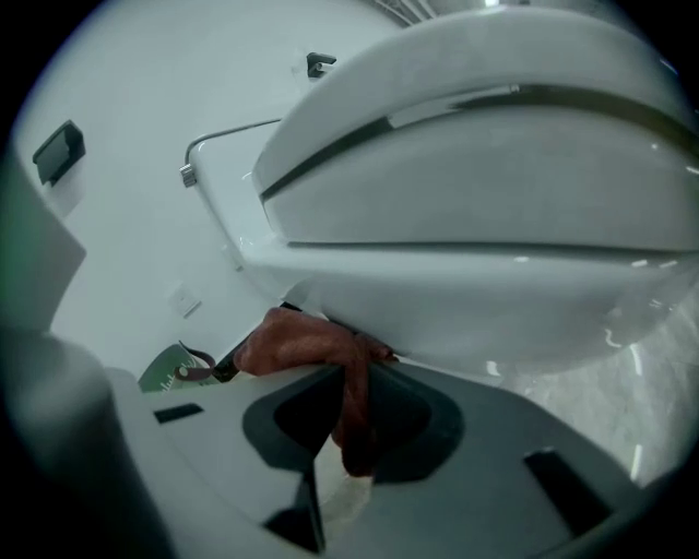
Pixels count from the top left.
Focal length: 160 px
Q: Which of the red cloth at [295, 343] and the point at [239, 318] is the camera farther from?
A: point at [239, 318]
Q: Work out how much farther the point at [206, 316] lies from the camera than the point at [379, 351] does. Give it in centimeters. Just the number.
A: 35.9
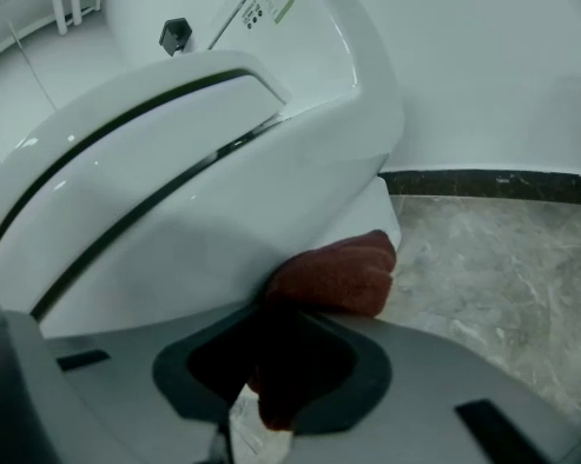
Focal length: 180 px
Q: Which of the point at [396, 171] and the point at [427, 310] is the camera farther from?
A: point at [396, 171]
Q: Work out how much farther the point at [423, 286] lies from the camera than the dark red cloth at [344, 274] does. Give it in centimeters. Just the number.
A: 25.2
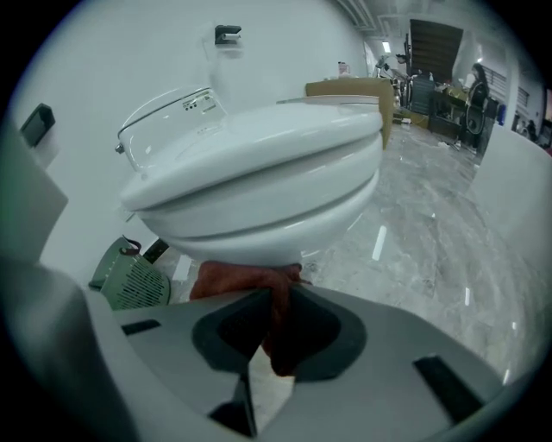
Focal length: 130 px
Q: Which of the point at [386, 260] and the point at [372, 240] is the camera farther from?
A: point at [372, 240]
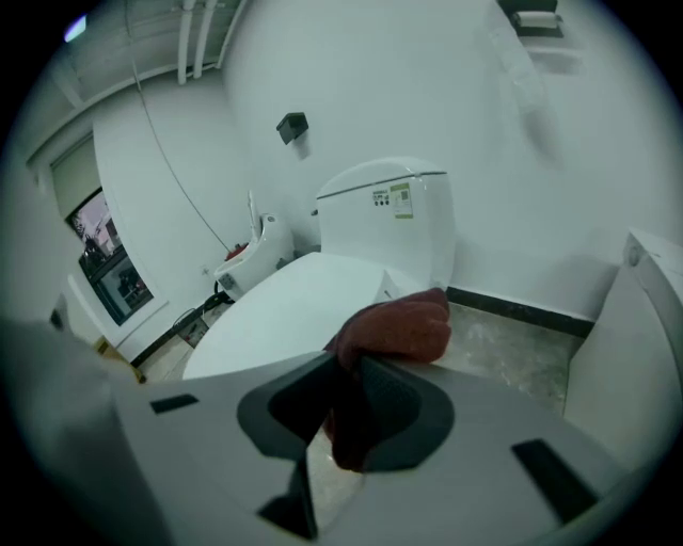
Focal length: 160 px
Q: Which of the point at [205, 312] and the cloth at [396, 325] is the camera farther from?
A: point at [205, 312]
